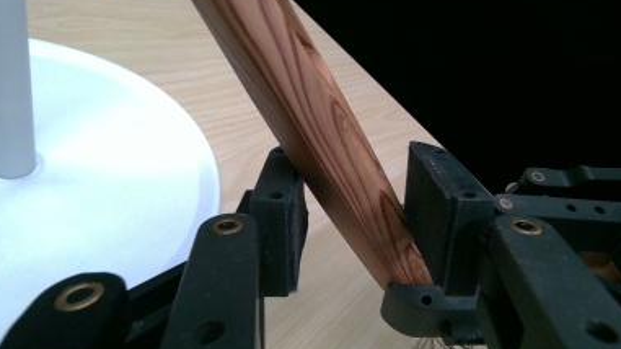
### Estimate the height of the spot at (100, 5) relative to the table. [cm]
About 0.0 centimeters.

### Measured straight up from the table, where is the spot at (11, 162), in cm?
About 2.2 centimeters.

